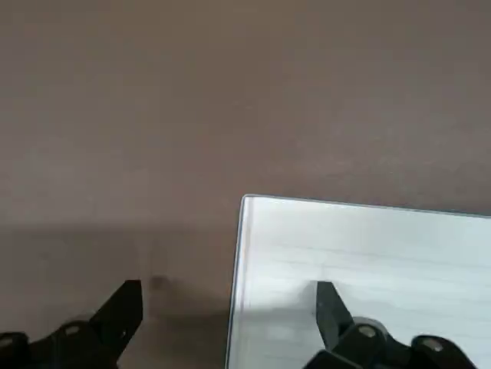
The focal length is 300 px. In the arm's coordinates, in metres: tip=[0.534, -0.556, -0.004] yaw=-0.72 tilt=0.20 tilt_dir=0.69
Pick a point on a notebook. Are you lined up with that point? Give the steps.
Notebook: at (368, 262)
Going straight down, the gripper lands at: (231, 285)
Offset right in the picture ≈ 0.069 m
Offset up in the picture ≈ 0.014 m
Picture right, in the arm's axes = (cos(yaw), sin(yaw)) = (cos(-0.72), sin(-0.72)) = (0.752, -0.659)
Picture up, in the arm's axes = (-sin(yaw), cos(yaw)) = (0.659, 0.752)
Move = offset right × picture right + offset up × picture up = 0.069 × (0.752, -0.659) + 0.014 × (0.659, 0.752) = (0.061, -0.035) m
New position = tip + move = (0.534, -0.556) + (0.061, -0.035) = (0.595, -0.591) m
Distance to move = √(0.061² + (-0.035)²) = 0.070 m
Lined up (within 0.02 m)? 0.070 ≥ 0.02, so no
